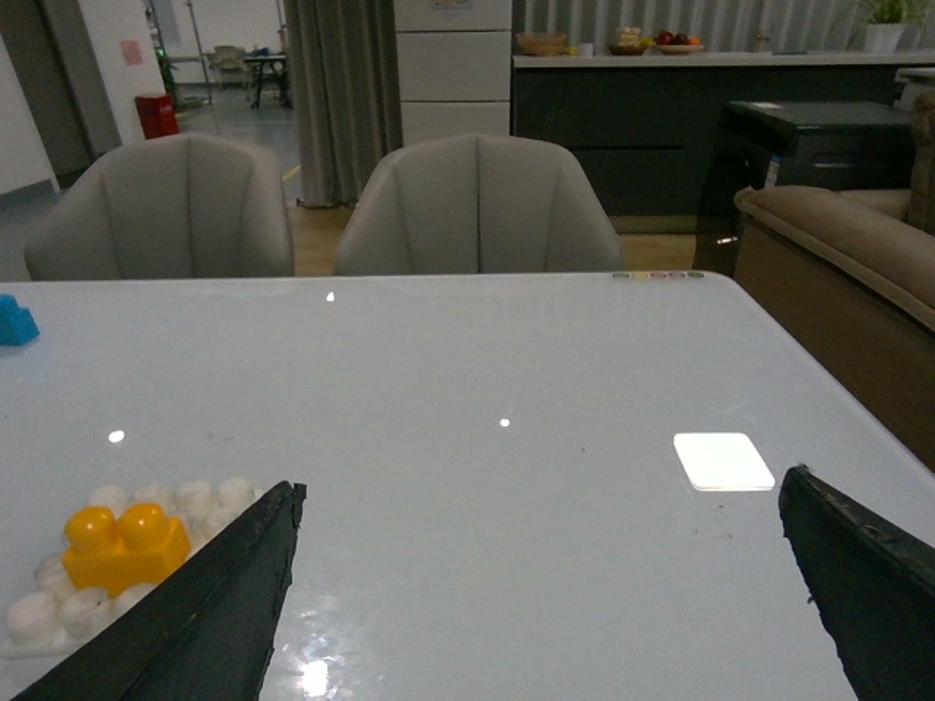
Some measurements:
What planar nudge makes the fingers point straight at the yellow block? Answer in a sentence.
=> Lining up the fingers on the yellow block means moving them 22.7 cm to the left and 21.7 cm down.
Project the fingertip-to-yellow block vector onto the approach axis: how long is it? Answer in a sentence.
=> The forward offset of the yellow block from the gripper's fingertips along the gripper's axis is 18.0 cm.
